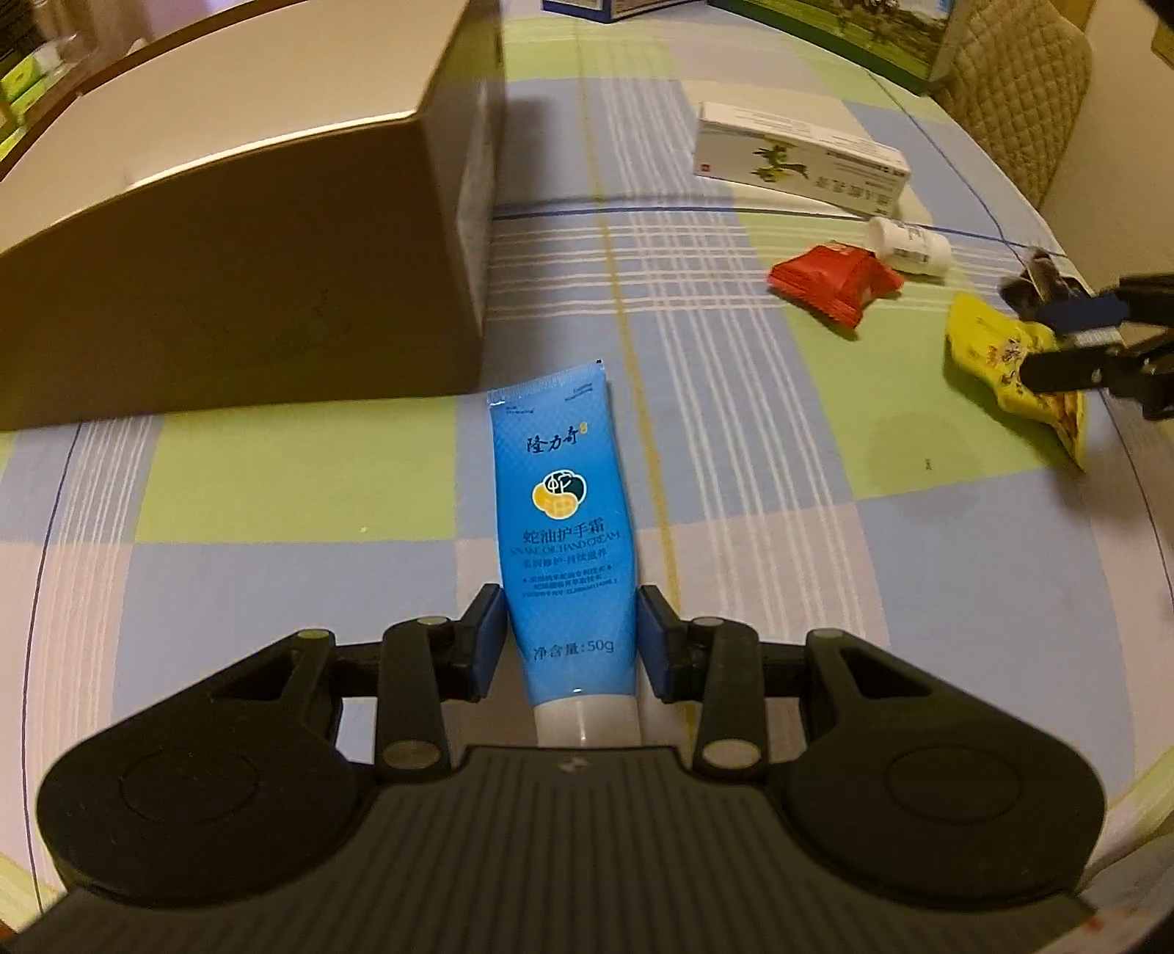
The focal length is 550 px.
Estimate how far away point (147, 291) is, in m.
0.135
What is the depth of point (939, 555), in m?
0.174
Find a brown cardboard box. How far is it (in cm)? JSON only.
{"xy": [257, 257], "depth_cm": 13.3}
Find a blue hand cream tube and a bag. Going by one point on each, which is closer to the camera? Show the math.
Blue hand cream tube: at (562, 529), depth ≈ 15.8 cm
Bag: at (1006, 368), depth ≈ 18.7 cm
Compare the depths: 15.8 < 18.7
Closer to the camera: blue hand cream tube
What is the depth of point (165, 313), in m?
0.146
